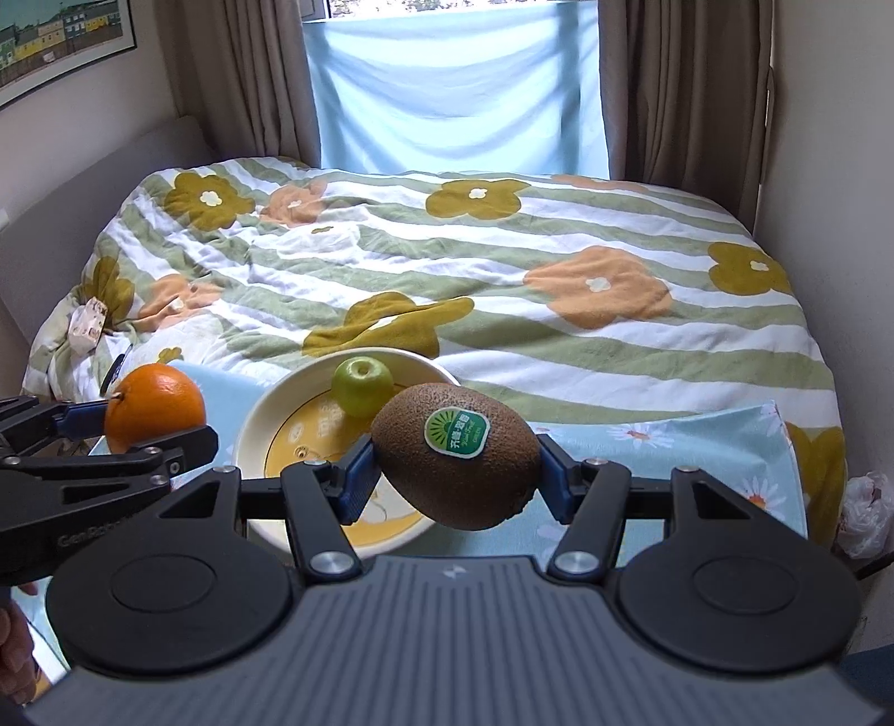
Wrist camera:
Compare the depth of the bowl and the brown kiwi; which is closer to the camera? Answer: brown kiwi
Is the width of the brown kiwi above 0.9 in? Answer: yes
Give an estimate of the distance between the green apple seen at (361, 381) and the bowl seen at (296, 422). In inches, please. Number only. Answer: 3.3
